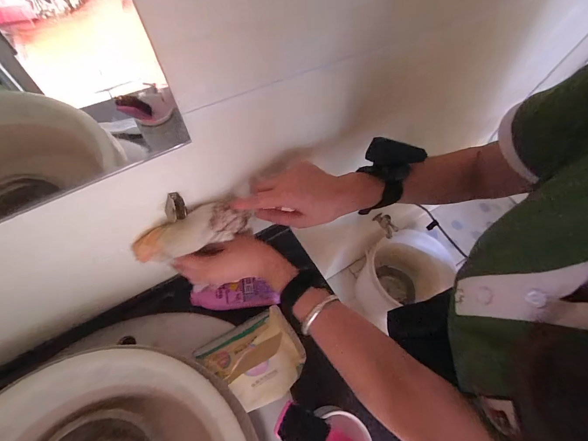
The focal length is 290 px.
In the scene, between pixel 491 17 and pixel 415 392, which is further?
pixel 491 17

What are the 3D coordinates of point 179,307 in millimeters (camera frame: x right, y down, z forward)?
(-203, 154, 520)

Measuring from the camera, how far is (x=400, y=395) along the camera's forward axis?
261 millimetres

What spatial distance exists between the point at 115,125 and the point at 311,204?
58.9cm

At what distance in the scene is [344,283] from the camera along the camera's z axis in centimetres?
136.1

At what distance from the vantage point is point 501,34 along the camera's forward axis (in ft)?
1.59

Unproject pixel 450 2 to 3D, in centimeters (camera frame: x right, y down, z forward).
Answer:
(23.5, -32.7, 44.1)

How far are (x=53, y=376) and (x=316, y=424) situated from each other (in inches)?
12.60

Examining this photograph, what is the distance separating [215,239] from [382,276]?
103.3 cm

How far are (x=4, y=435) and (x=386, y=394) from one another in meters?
0.44

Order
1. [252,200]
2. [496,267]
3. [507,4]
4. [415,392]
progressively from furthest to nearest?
[507,4] → [252,200] → [415,392] → [496,267]

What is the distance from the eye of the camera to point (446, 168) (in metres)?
0.38

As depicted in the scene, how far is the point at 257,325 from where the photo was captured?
19.40 inches

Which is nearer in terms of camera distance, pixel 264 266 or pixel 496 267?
pixel 496 267

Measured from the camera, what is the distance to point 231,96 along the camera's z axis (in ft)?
0.89

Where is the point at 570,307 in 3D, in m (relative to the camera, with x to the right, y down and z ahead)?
(0.176, 0.055, 0.187)

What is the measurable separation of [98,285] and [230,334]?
22.0cm

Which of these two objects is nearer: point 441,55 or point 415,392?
point 415,392

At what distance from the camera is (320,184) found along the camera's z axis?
35.1 cm

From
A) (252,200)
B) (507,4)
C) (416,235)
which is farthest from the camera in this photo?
(416,235)

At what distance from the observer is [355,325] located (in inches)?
13.87

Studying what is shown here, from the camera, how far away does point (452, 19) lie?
18.19 inches

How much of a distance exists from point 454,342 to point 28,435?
19.78 inches
